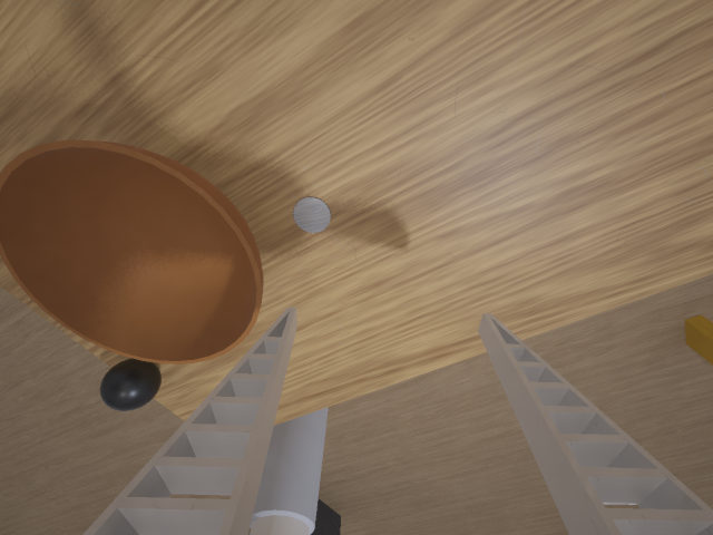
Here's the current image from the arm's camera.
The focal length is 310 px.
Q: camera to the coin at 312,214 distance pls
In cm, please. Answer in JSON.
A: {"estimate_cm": 20.3}
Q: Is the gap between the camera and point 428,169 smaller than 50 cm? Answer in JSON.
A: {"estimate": true}
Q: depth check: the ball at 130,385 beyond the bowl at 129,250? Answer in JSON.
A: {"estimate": true}
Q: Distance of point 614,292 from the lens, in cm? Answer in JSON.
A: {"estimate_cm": 23.1}
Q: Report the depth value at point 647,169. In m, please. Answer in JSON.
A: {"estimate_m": 0.185}
